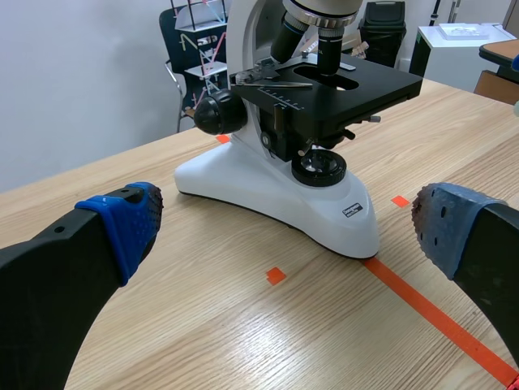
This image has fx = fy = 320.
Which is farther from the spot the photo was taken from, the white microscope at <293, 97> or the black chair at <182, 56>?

The black chair

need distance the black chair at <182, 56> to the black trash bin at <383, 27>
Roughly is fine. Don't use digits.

One thousand two hundred thirty-nine millimetres

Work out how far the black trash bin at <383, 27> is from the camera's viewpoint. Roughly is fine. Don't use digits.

One thousand eight hundred seventy-three millimetres

